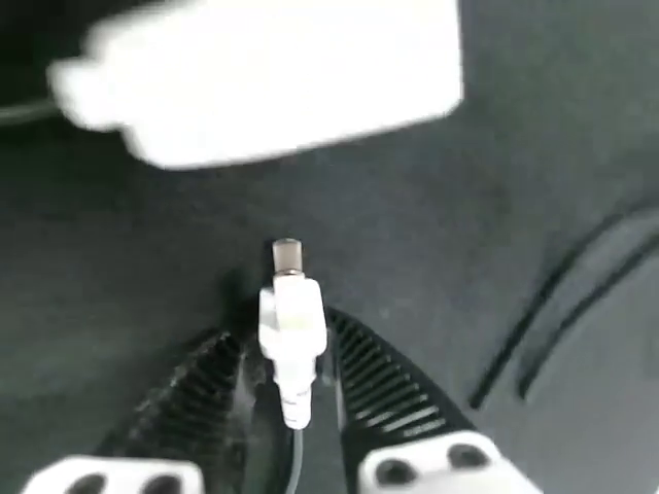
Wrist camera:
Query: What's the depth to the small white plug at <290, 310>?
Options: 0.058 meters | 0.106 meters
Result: 0.106 meters
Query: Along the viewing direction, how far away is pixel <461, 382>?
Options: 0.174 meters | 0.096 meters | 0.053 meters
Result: 0.174 meters
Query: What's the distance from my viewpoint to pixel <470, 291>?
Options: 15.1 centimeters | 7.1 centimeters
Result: 15.1 centimeters
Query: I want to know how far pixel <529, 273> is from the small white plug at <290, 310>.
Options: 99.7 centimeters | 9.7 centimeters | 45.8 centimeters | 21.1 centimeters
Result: 9.7 centimeters
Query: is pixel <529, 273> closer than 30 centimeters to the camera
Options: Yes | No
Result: Yes
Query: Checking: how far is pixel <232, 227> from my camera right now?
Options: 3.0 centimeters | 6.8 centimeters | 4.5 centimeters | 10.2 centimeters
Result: 10.2 centimeters
